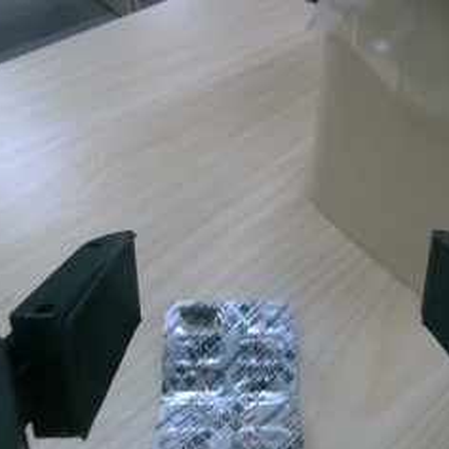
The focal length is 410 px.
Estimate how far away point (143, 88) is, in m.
0.30
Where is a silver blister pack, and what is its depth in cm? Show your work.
Location: (229, 400)
Opposite edges: (162, 378), (295, 378)
Size in pixels = 295 - 162 = 133 px
Actual size ≈ 5.6 cm
Distance from the camera = focal length * actual size / size in pixels = 410 * 5.6 / 133 = 17.3 cm
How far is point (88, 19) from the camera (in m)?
1.60
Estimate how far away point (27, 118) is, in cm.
28.3
